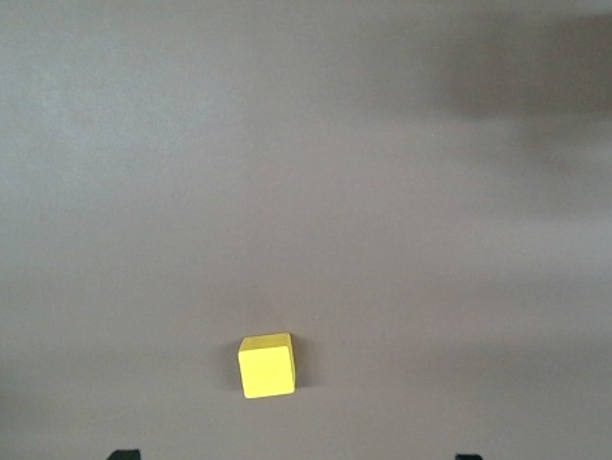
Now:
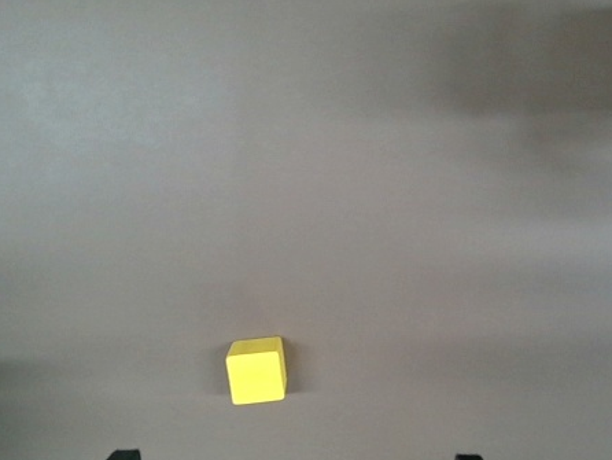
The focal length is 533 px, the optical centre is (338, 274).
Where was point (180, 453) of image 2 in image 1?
[192, 448]
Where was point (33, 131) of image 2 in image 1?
[51, 136]
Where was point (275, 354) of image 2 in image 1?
[285, 349]
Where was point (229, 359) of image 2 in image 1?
[241, 353]
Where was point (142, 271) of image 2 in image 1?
[155, 270]
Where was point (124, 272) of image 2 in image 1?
[138, 272]
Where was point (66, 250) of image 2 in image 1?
[82, 251]
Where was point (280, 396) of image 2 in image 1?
[290, 389]
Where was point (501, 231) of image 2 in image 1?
[501, 229]
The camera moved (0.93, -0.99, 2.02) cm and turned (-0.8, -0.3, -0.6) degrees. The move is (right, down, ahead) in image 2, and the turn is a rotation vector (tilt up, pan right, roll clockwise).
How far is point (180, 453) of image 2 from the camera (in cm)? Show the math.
Same point in image 1: (192, 448)
Lens distortion: small
Corrected for the turn = (192, 448) rotated by (0.8, 0.3, 0.6) degrees = (194, 438)
Shift in y = 438 - 453 = -15 px
Pixels from centre = 438 - 274 = 164 px
Depth = (focal length * move down - pixels from centre * move ahead) / shift = (533 * (-0.99) - 164 * 2.02) / (-15) = (-527.67 - 331.28) / (-15) = -858.95 / (-15) = 57.3 cm
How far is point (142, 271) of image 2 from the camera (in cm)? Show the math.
Same point in image 1: (155, 270)
Lens distortion: small
Corrected for the turn = (155, 270) rotated by (0.8, 0.3, 0.6) degrees = (158, 261)
Shift in x = 158 - 142 = 16 px
Pixels from centre = 158 - 338 = -180 px
Depth = (focal length * move right - pixels from centre * move ahead) / shift = (533 * 0.93 - (-180) * 2.02) / 16 = (495.69 - (-363.6)) / 16 = 859.29 / 16 = 53.7 cm
